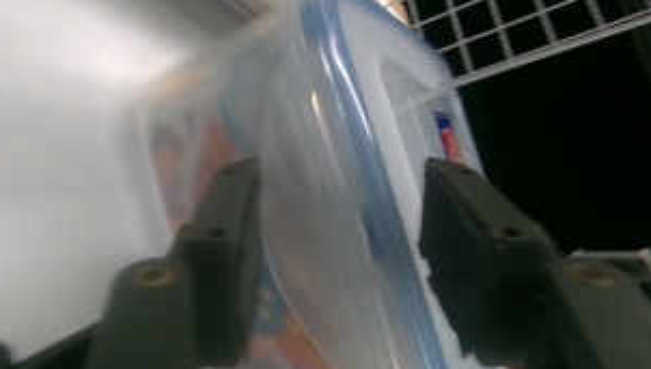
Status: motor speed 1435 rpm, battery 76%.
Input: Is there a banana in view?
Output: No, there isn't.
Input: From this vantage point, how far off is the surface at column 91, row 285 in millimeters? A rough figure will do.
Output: ~113 mm
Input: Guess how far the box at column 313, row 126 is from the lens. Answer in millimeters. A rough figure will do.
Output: ~96 mm
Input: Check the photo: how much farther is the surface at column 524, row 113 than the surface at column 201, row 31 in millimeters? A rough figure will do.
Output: ~1031 mm
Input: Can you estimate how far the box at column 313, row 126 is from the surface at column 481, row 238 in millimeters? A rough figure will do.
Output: ~39 mm
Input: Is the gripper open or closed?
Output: It's open.
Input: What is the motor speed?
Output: 1435 rpm
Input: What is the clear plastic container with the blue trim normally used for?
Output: It is normally used for storing things, such as food.
